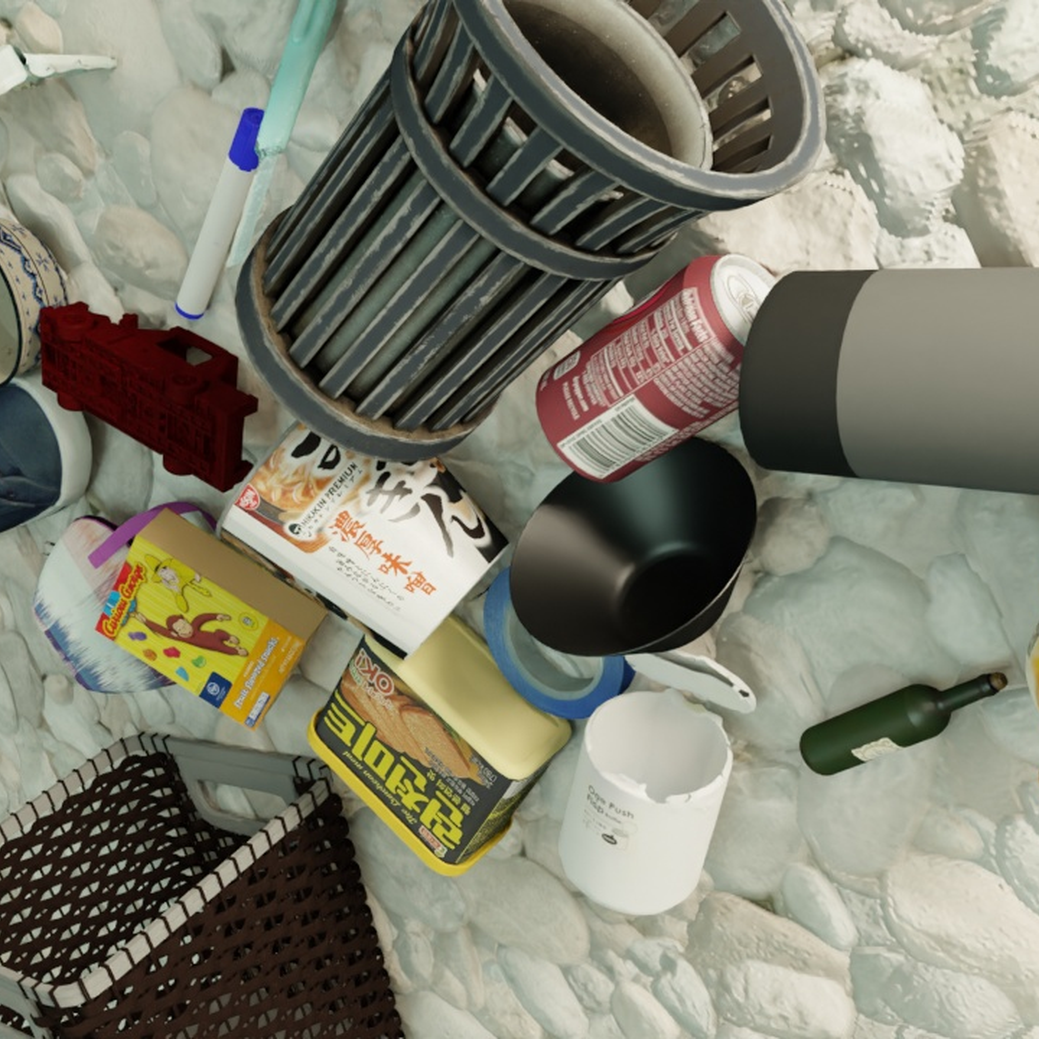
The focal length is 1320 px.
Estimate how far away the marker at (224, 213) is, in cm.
76.8
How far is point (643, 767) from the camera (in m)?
0.633
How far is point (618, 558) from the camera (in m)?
0.601
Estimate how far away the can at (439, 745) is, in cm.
77.7
